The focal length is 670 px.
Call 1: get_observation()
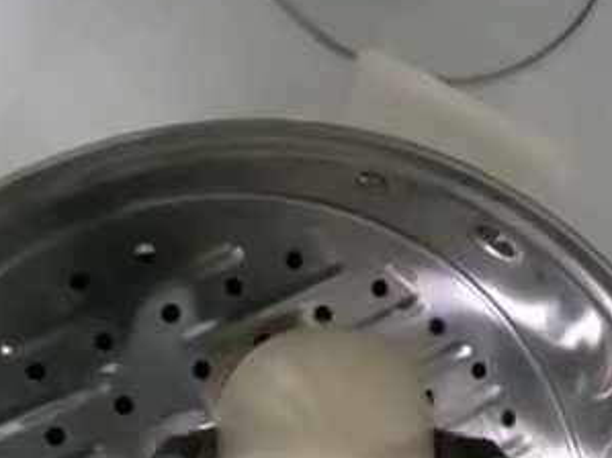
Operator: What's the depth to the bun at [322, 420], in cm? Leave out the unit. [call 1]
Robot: 22.4
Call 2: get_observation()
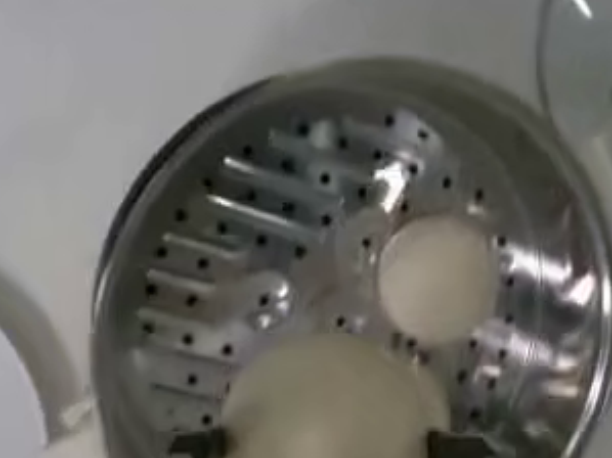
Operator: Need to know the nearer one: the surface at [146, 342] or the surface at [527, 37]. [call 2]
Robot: surface at [146, 342]
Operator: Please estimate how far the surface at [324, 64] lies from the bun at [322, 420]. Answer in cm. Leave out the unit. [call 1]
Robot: 26.2
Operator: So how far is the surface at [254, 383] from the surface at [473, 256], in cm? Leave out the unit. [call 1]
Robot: 8.9
